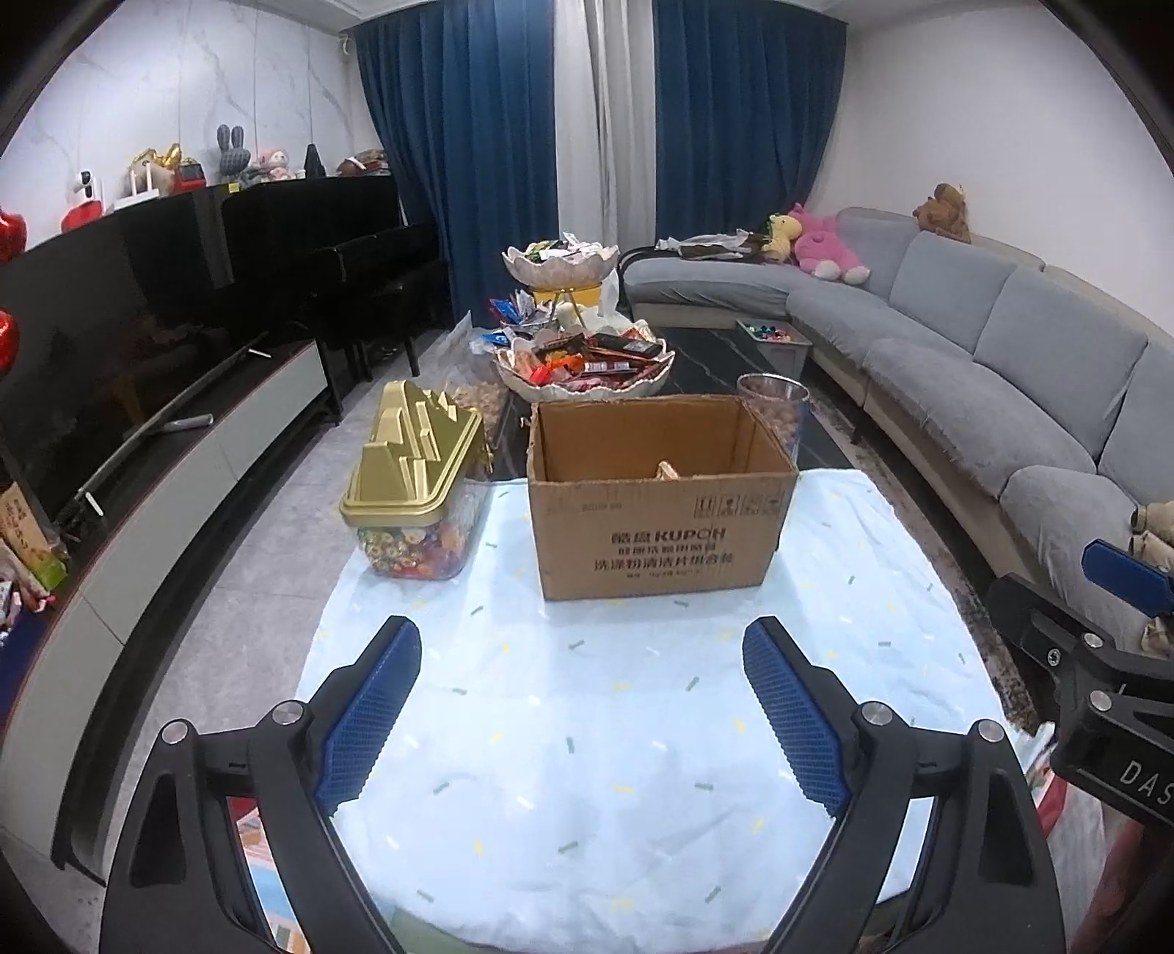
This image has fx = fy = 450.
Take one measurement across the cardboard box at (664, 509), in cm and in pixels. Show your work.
True size ≈ 20.5 cm
Opposite edges: (658, 398), (669, 593)
Apparent size = sqrt((669 - 658)^2 + (593 - 398)^2) = 195 px
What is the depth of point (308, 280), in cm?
137.4
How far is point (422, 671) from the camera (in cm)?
38.5
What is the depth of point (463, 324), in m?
0.694
